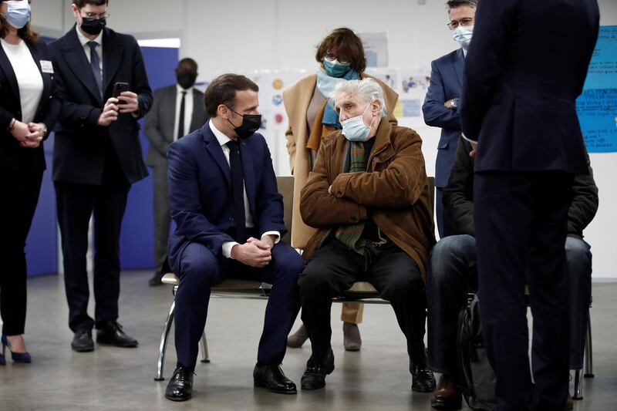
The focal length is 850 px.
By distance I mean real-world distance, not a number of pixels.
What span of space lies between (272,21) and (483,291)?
5.99 meters

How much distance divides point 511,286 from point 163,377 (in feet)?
5.99

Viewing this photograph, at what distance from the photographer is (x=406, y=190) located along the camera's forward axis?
350 cm

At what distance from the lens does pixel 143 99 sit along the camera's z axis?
4621 millimetres

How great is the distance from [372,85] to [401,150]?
0.33 m

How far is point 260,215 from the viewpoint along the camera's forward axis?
3826 mm

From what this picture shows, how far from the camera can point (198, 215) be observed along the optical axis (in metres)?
3.64

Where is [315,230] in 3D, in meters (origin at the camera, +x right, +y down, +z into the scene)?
(0.03, 0.12, 4.10)

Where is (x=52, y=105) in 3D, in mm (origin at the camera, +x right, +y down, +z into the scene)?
(-1308, -511, 4328)

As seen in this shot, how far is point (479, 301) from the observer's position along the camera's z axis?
109 inches

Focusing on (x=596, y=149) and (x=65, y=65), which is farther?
(x=596, y=149)

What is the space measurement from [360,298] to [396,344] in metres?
1.09

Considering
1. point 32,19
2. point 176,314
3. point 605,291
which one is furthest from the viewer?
point 32,19

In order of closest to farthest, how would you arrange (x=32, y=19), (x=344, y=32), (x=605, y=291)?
1. (x=344, y=32)
2. (x=605, y=291)
3. (x=32, y=19)

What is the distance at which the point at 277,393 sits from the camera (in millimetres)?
3496

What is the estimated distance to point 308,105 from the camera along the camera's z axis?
14.5 ft

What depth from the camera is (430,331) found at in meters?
3.27

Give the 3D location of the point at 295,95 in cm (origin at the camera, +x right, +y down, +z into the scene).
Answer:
(-7, -58, 447)

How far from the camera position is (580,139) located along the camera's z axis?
8.74ft

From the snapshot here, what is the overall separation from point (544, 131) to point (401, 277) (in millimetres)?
1022

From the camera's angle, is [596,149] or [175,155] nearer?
[175,155]

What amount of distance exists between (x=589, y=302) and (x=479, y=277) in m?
0.85
